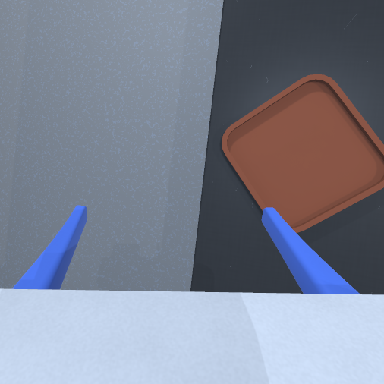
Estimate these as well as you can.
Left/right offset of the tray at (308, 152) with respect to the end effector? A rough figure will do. 185 mm to the right
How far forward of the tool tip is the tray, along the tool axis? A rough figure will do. 226 mm
